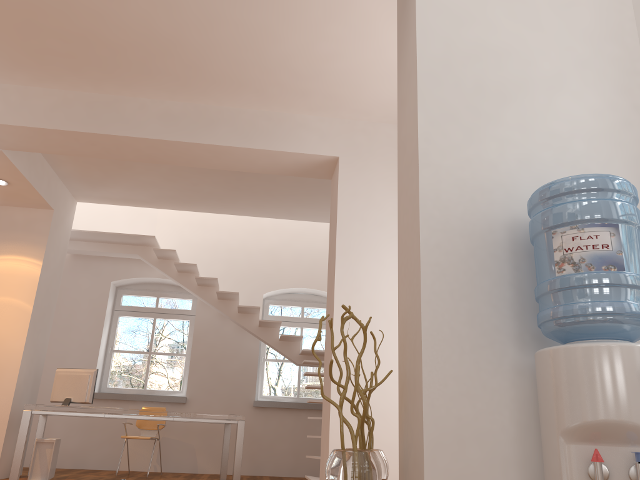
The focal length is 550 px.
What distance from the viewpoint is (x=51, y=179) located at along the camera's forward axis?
6.50 meters

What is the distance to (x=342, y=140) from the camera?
5.13 m

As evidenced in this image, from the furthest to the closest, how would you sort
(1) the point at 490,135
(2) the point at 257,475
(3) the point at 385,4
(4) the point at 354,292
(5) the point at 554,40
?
(2) the point at 257,475
(4) the point at 354,292
(3) the point at 385,4
(5) the point at 554,40
(1) the point at 490,135

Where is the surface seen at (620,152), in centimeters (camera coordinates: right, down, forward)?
(135, -39, 249)

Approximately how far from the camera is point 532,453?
2.01 metres

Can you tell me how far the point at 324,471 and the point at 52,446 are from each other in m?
3.37

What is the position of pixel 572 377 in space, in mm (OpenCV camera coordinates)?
(791, 430, 1738)

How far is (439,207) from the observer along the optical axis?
229 centimetres

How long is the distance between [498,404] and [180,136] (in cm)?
379

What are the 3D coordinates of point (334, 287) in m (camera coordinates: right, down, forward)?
(0.12, 0.40, 4.69)

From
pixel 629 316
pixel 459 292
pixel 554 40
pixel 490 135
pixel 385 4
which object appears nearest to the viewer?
pixel 629 316

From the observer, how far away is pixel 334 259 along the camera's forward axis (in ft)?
15.8

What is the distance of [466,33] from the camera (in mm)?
2597

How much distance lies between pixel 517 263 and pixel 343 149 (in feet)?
10.0

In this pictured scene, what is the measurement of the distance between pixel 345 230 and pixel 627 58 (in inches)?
104

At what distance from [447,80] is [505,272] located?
0.90 m

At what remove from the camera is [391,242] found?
4.86 metres

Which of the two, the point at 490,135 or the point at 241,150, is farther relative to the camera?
the point at 241,150

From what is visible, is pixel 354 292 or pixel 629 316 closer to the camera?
pixel 629 316

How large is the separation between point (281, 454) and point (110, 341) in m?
3.07

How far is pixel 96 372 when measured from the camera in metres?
6.15

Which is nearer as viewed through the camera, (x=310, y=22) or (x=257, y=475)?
(x=310, y=22)

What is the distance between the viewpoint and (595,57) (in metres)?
2.65
